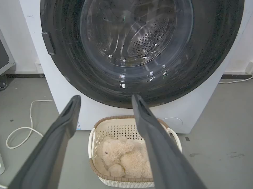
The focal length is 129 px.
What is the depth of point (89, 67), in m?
0.416
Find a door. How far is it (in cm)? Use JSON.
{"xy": [90, 78], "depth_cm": 41.8}
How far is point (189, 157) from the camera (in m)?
0.537
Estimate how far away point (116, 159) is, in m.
0.449
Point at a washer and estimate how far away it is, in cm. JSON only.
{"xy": [88, 108], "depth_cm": 53.7}
